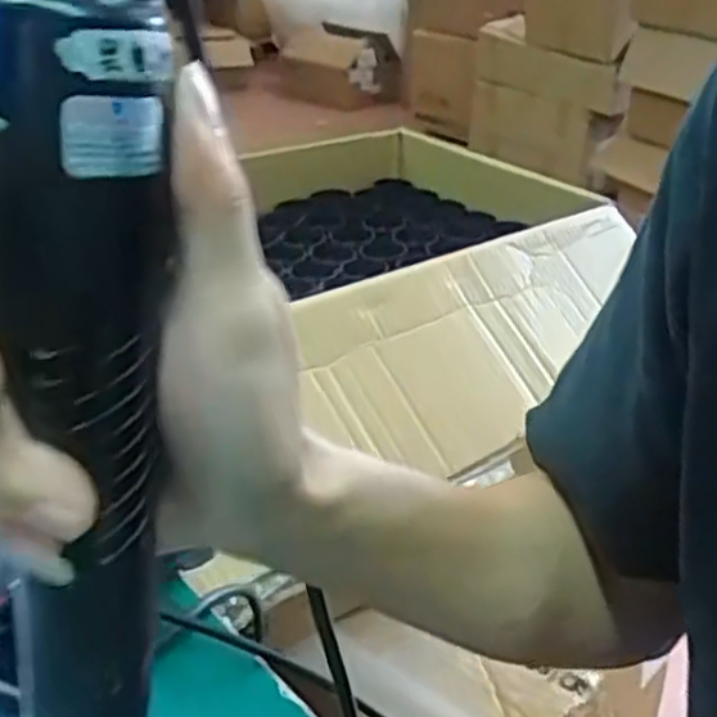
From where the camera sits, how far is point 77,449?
212 mm

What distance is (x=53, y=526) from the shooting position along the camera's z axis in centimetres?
20.9

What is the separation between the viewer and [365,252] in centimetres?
102.3

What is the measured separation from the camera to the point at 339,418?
2.341 feet

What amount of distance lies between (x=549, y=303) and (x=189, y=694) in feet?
1.725

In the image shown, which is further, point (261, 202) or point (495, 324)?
point (261, 202)

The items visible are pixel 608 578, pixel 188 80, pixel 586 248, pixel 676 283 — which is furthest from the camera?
pixel 586 248

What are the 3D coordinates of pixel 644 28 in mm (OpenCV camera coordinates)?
(859, -991, 2550)

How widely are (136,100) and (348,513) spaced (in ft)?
0.458

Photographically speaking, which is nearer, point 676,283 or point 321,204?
point 676,283

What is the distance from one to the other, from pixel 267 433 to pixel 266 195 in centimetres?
101.8

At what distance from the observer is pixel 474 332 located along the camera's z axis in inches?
30.66

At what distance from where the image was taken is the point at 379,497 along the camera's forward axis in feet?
0.929

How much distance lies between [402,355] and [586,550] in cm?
38.7

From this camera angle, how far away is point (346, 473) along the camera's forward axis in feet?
0.899

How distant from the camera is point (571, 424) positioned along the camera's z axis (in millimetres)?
371

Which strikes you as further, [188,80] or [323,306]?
[323,306]

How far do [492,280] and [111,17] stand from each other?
0.676 metres

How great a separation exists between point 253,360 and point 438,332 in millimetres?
554

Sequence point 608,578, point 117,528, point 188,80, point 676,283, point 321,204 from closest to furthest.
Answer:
point 188,80 < point 117,528 < point 676,283 < point 608,578 < point 321,204

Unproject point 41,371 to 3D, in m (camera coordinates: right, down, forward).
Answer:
(-0.079, 0.003, 0.228)

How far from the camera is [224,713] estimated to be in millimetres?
431

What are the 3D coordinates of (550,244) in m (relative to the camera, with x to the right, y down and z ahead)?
(0.194, -0.115, 0.873)
